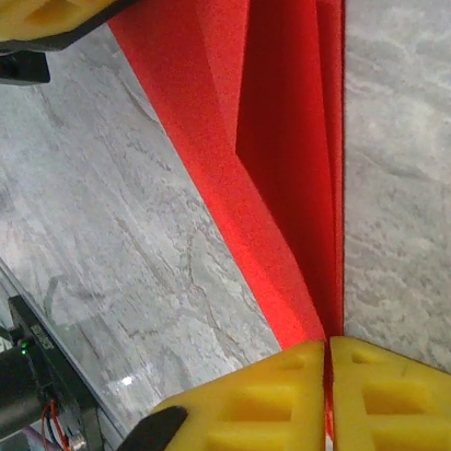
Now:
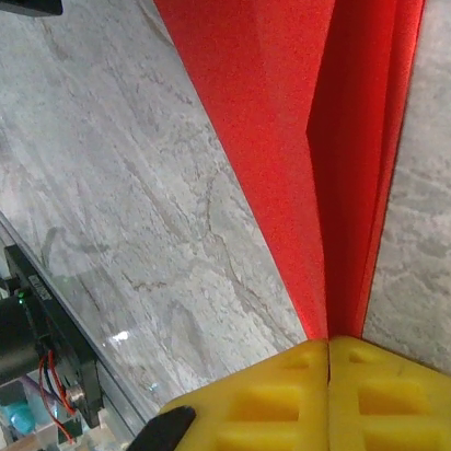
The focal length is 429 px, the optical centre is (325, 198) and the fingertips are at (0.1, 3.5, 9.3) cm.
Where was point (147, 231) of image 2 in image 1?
[138, 283]
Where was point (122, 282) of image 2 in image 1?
[118, 331]
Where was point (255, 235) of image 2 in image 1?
[230, 287]
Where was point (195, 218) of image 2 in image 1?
[179, 271]
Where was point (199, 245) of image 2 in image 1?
[184, 296]
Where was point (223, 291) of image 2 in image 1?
[207, 338]
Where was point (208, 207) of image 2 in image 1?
[189, 261]
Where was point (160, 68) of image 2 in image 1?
[143, 139]
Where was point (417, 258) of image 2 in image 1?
[358, 307]
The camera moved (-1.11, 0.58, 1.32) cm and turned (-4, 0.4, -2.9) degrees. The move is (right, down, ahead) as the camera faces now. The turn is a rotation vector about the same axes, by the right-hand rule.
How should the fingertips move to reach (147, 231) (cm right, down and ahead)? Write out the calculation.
Match in image 1: (138, 283)
Lens distortion: small
With the camera's turn undone = (138, 283) rotated by (4, -0.4, 2.9) degrees = (133, 243)
Shift in x = 133 - 147 = -14 px
Pixels from centre = 133 - 325 = -192 px
Depth = (focal length * move right - pixels from centre * move ahead) / shift = (429 * (-1.11) - (-192) * 1.32) / (-14) = (-476.19 - (-253.44)) / (-14) = -222.75 / (-14) = 15.9 cm
Right of the camera = (x - centre x) * depth / focal length = (147 - 325) * 15.9 / 429 = -6.6 cm
Down from the camera = (y - centre y) * depth / focal length = (231 - 198) * 15.9 / 429 = 1.2 cm
From the fingertips = (right, down, depth) - fingertips = (-6.6, 1.2, 15.9) - (0.1, 3.5, 9.3) = (-6.7, -2.3, 6.6) cm
Would the fingertips close on that exact spot? no
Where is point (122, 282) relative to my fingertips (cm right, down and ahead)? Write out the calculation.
Match in image 1: (118, 331)
Lens distortion: small
With the camera's turn undone = (118, 331) rotated by (4, -0.4, 2.9) degrees = (112, 289)
Shift in x = 112 - 122 = -10 px
Pixels from centre = 112 - 325 = -213 px
Depth = (focal length * move right - pixels from centre * move ahead) / shift = (429 * (-1.11) - (-213) * 1.32) / (-10) = (-476.19 - (-281.16)) / (-10) = -195.03 / (-10) = 19.5 cm
Right of the camera = (x - centre x) * depth / focal length = (122 - 325) * 19.5 / 429 = -9.2 cm
Down from the camera = (y - centre y) * depth / focal length = (282 - 198) * 19.5 / 429 = 3.8 cm
From the fingertips = (right, down, depth) - fingertips = (-9.2, 3.8, 19.5) - (0.1, 3.5, 9.3) = (-9.3, 0.3, 10.2) cm
Would the fingertips close on that exact spot? no
